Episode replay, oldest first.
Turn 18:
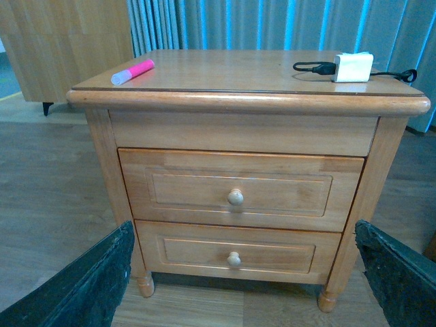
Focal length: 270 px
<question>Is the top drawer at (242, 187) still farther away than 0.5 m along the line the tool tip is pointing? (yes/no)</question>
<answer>no</answer>
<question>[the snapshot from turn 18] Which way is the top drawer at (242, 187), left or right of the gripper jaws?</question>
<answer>Going by the photo, right.</answer>
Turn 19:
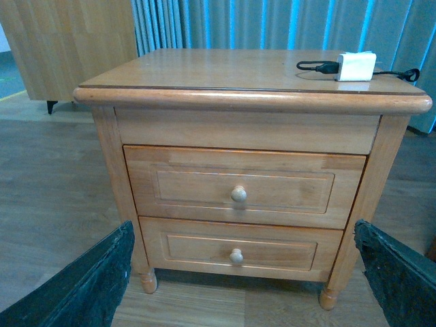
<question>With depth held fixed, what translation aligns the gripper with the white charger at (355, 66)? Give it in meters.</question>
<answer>Slide 0.184 m right and 0.002 m up.</answer>
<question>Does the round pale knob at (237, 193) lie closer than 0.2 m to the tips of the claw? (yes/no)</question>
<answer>no</answer>
